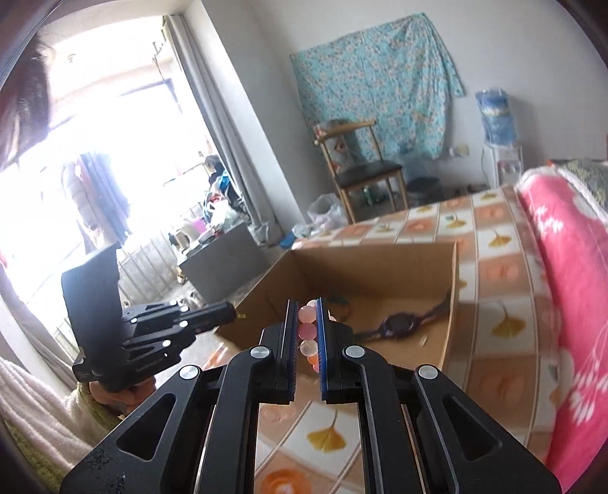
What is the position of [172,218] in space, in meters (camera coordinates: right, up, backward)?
(-1.532, 0.348, -2.237)

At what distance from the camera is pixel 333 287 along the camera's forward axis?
16.59 inches

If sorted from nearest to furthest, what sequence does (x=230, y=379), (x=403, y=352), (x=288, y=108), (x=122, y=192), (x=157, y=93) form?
(x=230, y=379) → (x=403, y=352) → (x=122, y=192) → (x=288, y=108) → (x=157, y=93)

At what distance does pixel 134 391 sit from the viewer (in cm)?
14.5

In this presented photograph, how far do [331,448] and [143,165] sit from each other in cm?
281.0

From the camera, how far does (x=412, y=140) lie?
1.508 meters

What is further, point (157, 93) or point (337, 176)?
point (157, 93)

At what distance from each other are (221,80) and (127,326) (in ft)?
6.099

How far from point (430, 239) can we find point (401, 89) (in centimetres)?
147.9

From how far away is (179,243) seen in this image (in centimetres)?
153.3

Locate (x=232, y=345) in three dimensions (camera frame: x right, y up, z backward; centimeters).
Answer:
(-11.6, -14.1, -30.8)

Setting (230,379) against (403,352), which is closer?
(230,379)

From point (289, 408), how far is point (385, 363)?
0.867ft

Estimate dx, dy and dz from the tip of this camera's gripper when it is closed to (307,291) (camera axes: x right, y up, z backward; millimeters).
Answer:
(-8, -47, -337)

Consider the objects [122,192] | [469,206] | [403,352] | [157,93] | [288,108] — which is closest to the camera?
[403,352]

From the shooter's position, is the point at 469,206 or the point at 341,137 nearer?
the point at 469,206

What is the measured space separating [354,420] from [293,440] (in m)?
0.081

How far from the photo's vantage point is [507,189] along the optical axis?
420mm

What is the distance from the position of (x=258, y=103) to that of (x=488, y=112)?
1580 mm

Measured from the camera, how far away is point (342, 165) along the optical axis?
1721 millimetres

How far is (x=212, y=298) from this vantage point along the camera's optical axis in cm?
149.0

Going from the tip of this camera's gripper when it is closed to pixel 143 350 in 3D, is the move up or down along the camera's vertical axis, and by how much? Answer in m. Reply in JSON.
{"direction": "down", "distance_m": 0.039}

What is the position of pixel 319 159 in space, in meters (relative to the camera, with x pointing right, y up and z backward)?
(0.075, 0.798, -1.957)

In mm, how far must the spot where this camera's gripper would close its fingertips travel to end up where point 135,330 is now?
171

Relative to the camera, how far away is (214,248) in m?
1.412

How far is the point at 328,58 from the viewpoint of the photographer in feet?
4.526

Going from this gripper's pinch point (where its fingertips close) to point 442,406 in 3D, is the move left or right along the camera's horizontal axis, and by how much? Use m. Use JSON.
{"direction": "right", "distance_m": 0.037}
